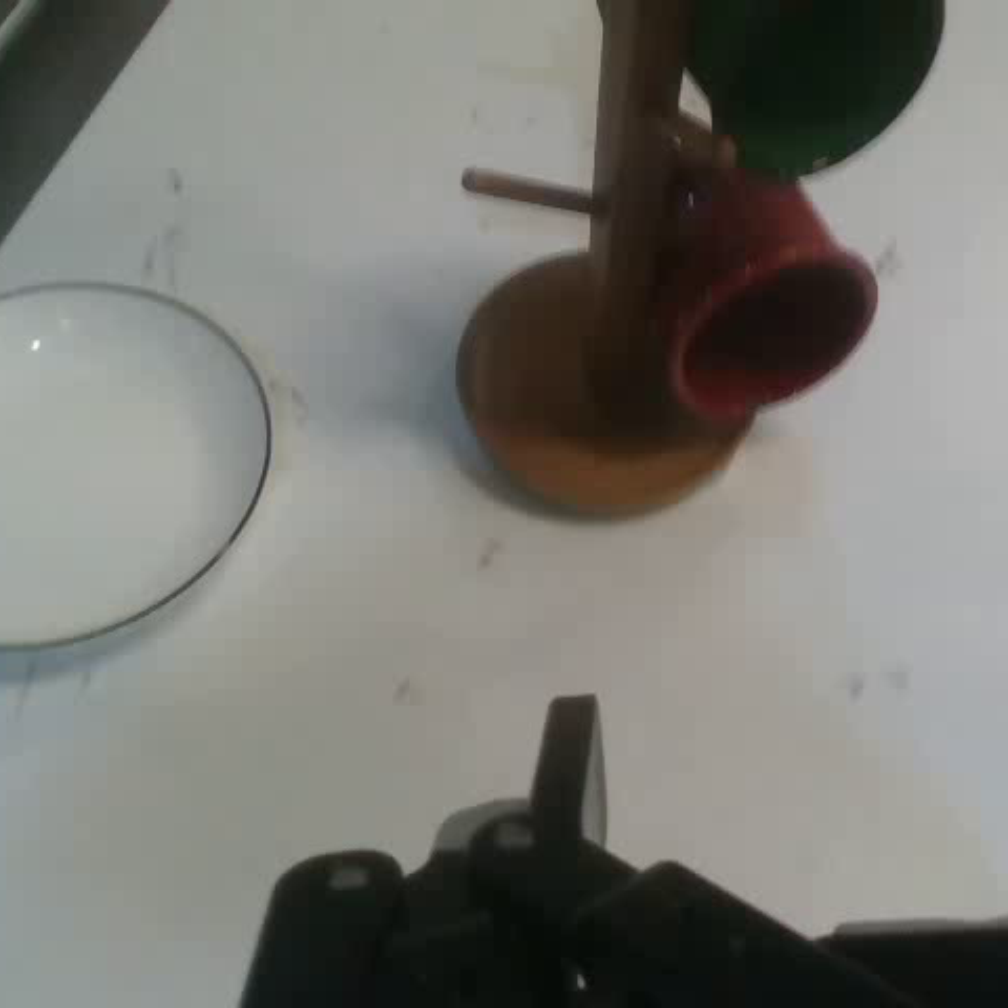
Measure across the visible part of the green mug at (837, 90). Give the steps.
True size ≈ 7.6 cm
Edges: (702, 90), (918, 90)
Size in the image = 918 - 702 = 216 px
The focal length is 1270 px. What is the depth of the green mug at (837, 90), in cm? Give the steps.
Depth = focal length * true size / size in the image = 1270 * 7.6 / 216 = 44.7 cm
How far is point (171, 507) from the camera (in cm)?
57.9
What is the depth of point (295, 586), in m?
0.573
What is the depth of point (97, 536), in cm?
57.0
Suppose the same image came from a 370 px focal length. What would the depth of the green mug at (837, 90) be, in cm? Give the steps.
Depth = focal length * true size / size in the image = 370 * 7.6 / 216 = 13.0 cm
